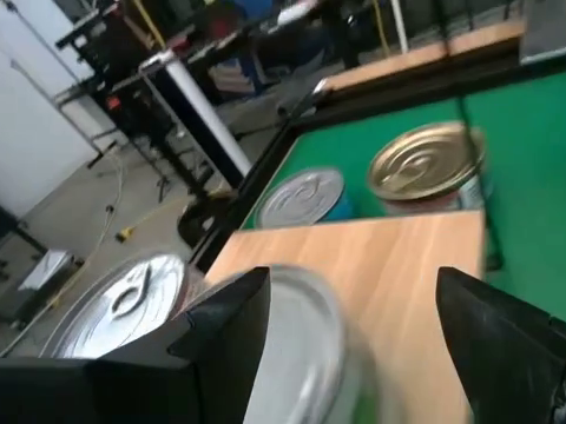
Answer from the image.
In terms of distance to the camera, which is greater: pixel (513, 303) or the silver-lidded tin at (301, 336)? The silver-lidded tin at (301, 336)
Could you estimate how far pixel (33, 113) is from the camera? Approximately 3.900 meters
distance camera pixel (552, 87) Approximately 0.320 meters
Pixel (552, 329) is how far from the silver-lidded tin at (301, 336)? Approximately 0.077 meters
